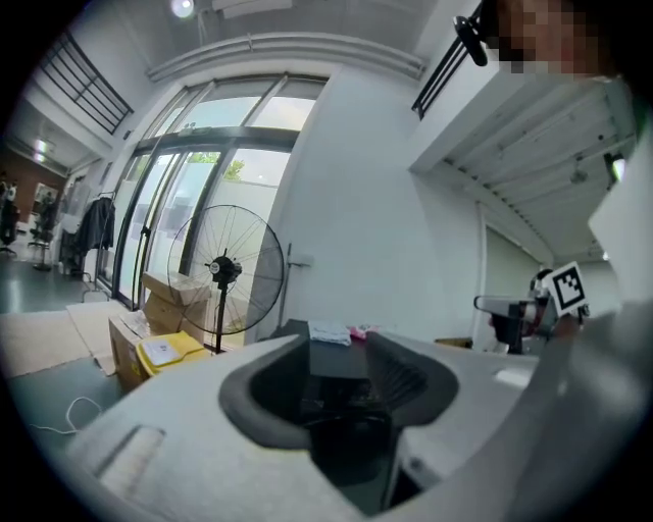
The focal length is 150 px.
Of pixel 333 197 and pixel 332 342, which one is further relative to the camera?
pixel 333 197

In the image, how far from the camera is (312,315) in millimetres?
1140

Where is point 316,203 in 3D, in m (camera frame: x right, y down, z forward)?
(-0.119, -0.450, 1.203)

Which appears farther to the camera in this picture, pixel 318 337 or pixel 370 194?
pixel 370 194

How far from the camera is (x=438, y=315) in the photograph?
1.284m

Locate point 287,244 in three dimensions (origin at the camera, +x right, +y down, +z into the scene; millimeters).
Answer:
(-340, -113, 1154)

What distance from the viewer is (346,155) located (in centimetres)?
126.5

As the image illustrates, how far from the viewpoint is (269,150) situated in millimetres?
1526

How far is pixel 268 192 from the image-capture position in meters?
1.478

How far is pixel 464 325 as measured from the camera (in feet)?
4.358

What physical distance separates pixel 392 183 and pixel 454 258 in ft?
3.278

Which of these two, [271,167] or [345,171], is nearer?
[345,171]

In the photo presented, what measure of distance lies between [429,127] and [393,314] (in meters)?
1.687

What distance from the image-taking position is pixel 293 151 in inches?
47.55

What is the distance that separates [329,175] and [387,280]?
1022 mm

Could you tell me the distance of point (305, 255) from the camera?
1.161m

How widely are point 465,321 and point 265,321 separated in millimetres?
2033

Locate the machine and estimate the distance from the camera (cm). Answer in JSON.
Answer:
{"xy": [332, 360], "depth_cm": 49.7}
